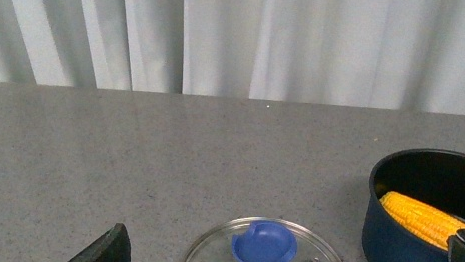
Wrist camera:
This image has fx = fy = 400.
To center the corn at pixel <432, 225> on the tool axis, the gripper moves 16.5 cm to the right and 17.3 cm down.
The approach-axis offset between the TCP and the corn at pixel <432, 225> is 21.3 cm.
